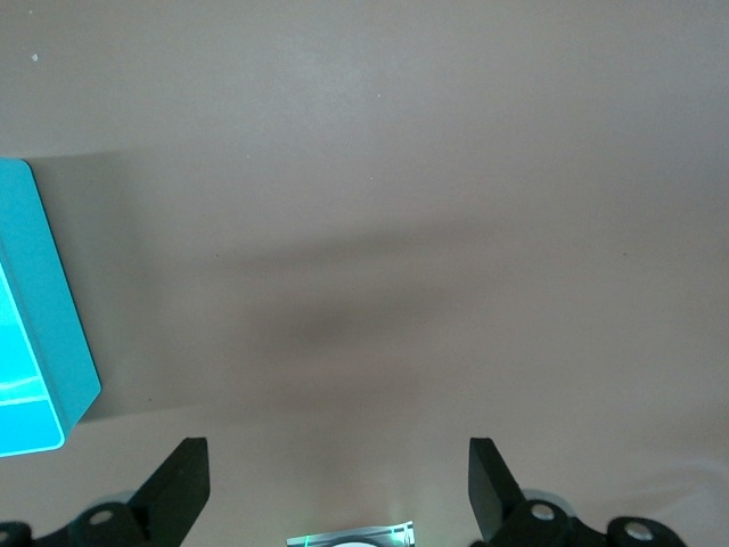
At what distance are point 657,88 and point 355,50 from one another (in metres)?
0.357

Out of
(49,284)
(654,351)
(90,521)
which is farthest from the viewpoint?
(654,351)

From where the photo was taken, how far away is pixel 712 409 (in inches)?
25.96

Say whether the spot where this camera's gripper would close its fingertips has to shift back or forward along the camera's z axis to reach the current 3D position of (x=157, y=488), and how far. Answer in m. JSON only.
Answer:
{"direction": "back", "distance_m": 0.047}

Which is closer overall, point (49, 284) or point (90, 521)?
point (90, 521)

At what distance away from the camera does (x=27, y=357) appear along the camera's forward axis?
1.834ft

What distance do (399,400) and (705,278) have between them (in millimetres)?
449

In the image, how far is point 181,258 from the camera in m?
0.538

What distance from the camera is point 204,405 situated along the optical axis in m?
0.601

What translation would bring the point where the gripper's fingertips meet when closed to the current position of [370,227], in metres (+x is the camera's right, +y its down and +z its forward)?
(0.014, -0.125, 0.378)

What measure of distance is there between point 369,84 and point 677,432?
67.5cm

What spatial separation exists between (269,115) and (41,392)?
1.530ft

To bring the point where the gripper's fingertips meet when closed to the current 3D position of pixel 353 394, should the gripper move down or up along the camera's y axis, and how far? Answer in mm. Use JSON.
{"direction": "down", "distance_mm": 99}

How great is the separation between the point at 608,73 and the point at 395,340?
0.409m

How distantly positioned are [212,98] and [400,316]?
342mm

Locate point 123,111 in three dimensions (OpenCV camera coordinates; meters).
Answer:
(-0.271, -0.185, 0.485)

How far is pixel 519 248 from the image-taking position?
563mm

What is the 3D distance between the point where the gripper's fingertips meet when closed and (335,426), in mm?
485

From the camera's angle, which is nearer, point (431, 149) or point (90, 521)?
point (90, 521)

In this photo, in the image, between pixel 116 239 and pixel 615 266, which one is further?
pixel 615 266

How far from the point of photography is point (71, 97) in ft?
1.566

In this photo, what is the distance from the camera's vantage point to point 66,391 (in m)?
0.500

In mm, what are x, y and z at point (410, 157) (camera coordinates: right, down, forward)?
(50, -142, 520)

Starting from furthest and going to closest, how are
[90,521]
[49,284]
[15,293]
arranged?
[49,284] > [15,293] > [90,521]

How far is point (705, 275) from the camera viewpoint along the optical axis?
59.2 cm

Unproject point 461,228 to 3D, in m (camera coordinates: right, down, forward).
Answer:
(0.117, -0.062, 0.550)

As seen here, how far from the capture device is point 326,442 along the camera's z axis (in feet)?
2.072
